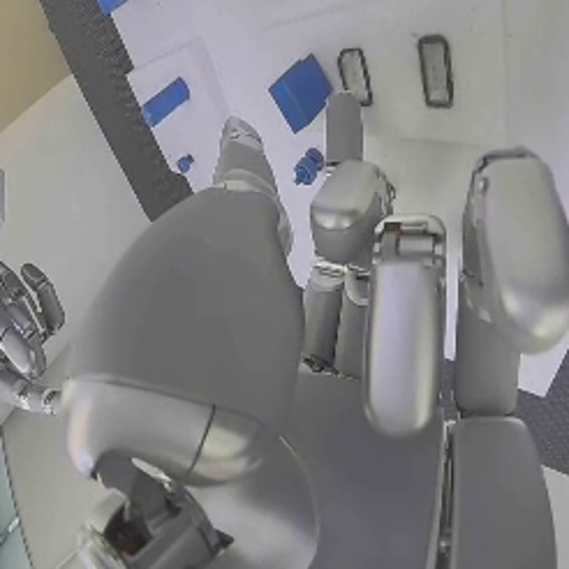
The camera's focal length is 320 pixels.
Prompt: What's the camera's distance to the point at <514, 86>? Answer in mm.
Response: 84mm or so.

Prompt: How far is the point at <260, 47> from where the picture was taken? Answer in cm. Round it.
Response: 15cm.

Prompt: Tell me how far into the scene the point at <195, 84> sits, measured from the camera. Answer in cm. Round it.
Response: Close to 20cm.

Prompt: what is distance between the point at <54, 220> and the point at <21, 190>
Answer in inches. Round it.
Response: Close to 7in.

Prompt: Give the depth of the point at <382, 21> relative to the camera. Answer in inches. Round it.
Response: About 4in.

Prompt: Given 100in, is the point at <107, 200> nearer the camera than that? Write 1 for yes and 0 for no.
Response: 1

